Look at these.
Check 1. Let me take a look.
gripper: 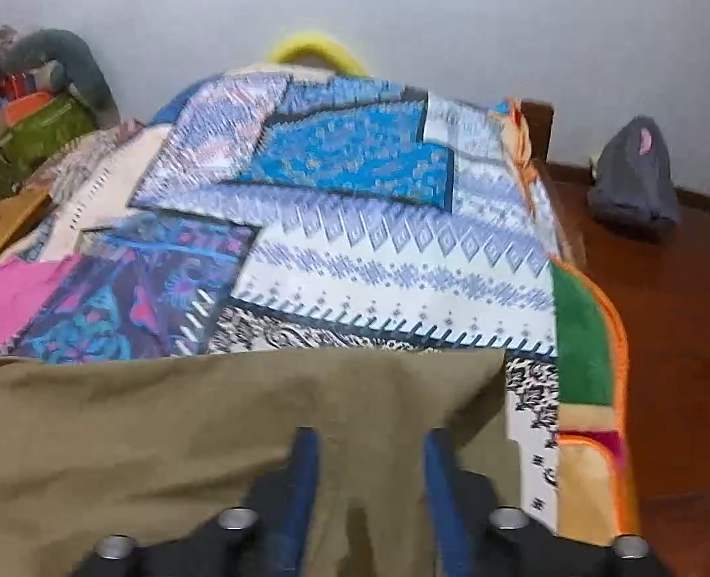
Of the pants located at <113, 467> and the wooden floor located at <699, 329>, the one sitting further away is the wooden floor.
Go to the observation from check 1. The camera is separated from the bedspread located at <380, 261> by 295 millimeters.
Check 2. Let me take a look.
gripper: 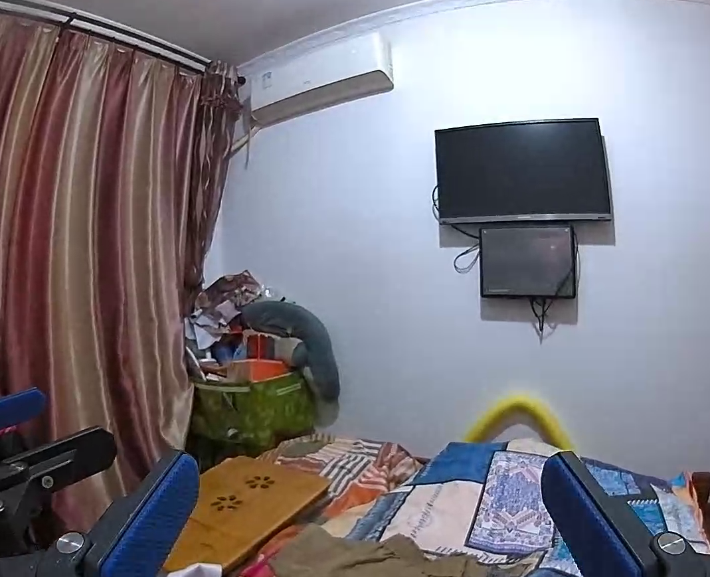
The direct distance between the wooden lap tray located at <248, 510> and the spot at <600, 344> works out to 1409 millimeters.
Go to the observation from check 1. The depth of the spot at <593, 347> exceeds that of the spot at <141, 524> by 115 millimeters.
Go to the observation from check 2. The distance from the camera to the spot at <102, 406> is 1460 millimeters.
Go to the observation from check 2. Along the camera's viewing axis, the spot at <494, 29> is 1640 millimeters out.
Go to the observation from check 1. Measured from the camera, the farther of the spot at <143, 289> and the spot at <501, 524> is the spot at <143, 289>.
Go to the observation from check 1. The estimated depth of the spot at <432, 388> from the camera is 172 millimeters.
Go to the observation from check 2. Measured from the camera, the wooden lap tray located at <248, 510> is 824 millimeters away.
